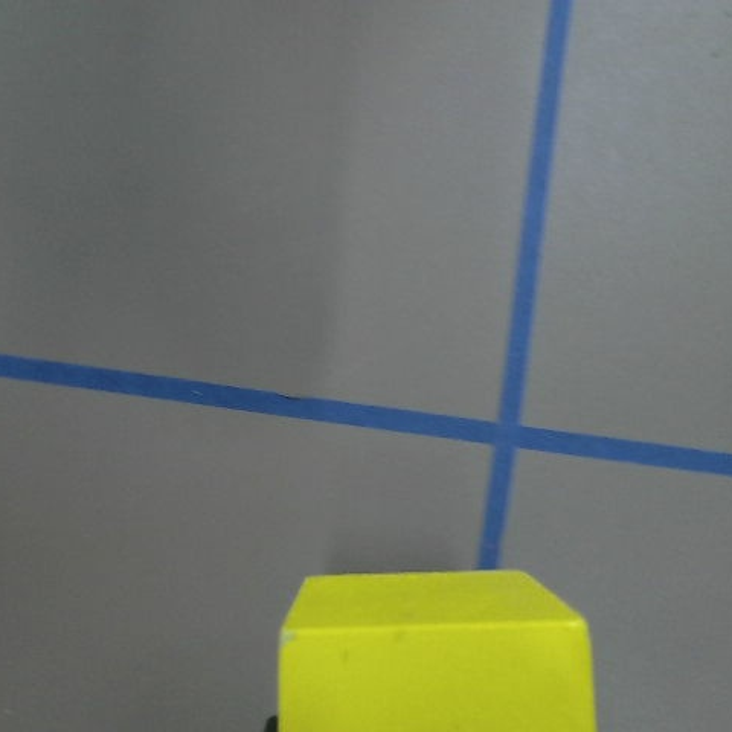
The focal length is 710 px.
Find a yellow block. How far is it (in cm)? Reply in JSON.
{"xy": [473, 664], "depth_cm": 16.9}
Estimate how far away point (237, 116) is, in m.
0.313
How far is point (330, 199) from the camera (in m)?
0.313
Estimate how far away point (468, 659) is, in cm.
17.0
